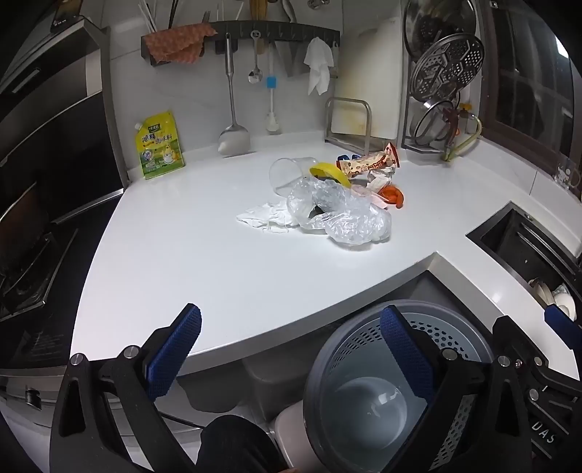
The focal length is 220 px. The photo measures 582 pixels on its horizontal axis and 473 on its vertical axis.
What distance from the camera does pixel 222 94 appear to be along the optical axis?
518 mm

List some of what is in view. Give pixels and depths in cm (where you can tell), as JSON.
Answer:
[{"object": "cutting board rack", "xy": [349, 124], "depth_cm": 60.0}, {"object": "stove", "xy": [29, 262]}, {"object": "white counter", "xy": [182, 262], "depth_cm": 25.8}, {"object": "yellow lid", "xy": [329, 175]}, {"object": "lid rack", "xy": [405, 115], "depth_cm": 50.2}, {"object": "yellow seasoning pouch", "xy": [158, 146], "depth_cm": 50.6}]

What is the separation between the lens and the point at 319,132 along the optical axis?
71.9cm

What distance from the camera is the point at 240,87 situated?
1.720ft

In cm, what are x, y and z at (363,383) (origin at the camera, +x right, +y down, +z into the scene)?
(15.6, 30.3, 39.7)

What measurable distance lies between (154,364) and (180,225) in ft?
1.003

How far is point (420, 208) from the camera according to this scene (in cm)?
36.0

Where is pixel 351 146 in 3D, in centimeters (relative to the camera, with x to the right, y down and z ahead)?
(18.6, -29.8, 62.6)

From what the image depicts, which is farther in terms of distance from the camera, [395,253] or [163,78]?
[163,78]

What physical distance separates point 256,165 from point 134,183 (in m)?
0.368

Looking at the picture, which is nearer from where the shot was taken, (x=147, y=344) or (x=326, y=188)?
(x=147, y=344)

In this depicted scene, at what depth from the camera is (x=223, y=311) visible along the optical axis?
0.202 metres

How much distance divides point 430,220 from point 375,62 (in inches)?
18.81

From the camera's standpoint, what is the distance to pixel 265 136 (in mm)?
653

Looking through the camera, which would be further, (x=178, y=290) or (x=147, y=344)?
(x=178, y=290)

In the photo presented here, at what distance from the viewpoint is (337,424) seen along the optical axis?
32.6cm

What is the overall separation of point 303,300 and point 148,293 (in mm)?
177

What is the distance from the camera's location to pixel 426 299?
320 millimetres
